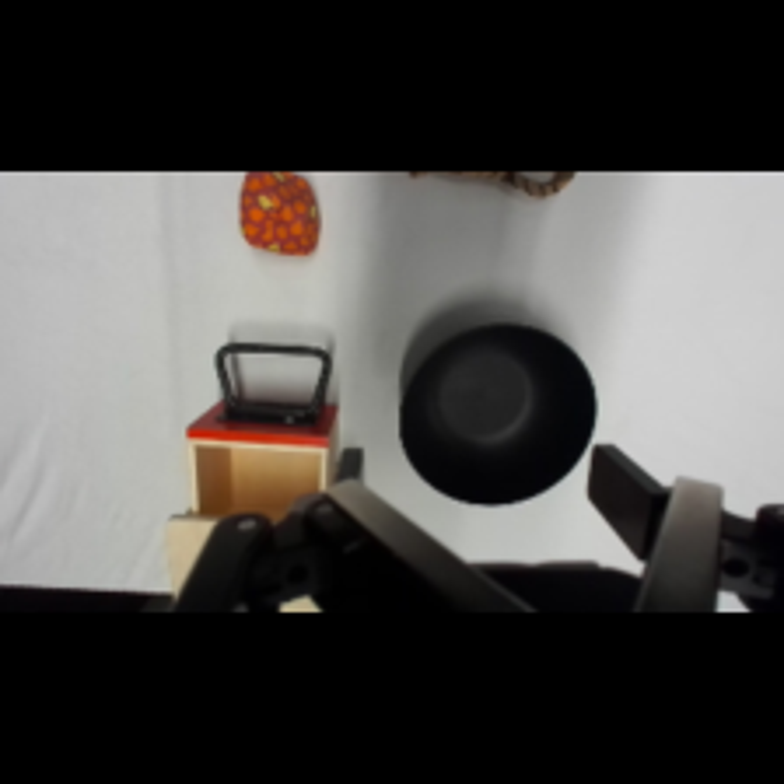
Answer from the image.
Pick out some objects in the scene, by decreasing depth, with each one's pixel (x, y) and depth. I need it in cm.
1. wooden drawer box: [232, 463], 44.5 cm
2. black bowl: [498, 414], 43.4 cm
3. orange patterned bean bag: [278, 208], 32.4 cm

